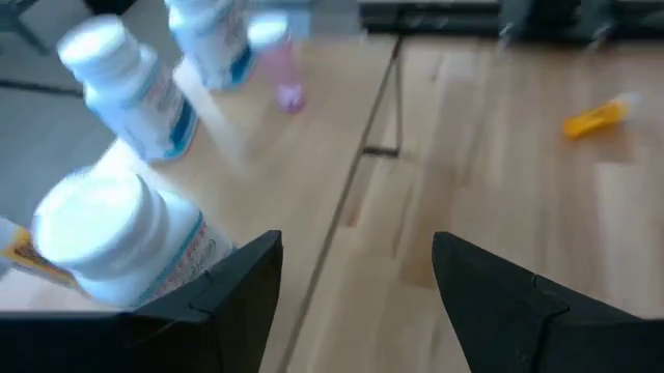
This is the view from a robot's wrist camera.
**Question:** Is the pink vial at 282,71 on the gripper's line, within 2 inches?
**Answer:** no

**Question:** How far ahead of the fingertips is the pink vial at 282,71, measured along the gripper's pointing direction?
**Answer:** The approach depth from the fingertips to the pink vial at 282,71 is about 14.6 centimeters.

